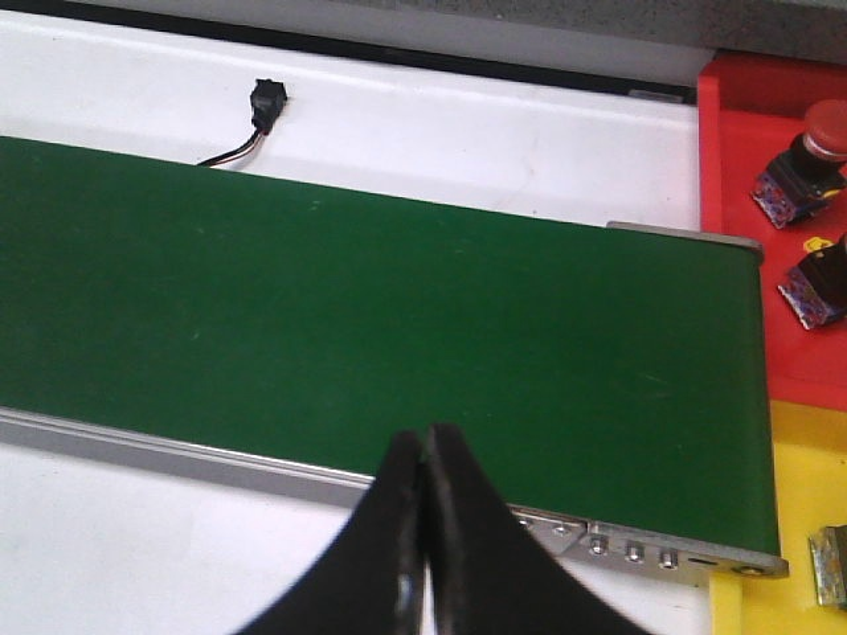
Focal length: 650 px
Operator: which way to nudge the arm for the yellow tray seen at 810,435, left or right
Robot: right
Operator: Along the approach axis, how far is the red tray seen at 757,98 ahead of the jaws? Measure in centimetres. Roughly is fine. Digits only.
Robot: 38
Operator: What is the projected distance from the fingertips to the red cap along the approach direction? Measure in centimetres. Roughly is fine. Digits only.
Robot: 28
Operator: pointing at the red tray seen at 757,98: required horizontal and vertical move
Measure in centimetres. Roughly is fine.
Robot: 23 to the right, then 4 up
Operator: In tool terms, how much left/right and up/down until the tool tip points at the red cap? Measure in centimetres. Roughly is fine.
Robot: 22 to the right, then 4 up
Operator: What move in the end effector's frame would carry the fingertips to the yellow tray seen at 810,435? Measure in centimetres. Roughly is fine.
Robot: 20 to the right, then 11 down, then 20 forward
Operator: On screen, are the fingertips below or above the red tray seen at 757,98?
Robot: Below.
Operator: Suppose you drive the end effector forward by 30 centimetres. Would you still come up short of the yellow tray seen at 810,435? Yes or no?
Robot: No.
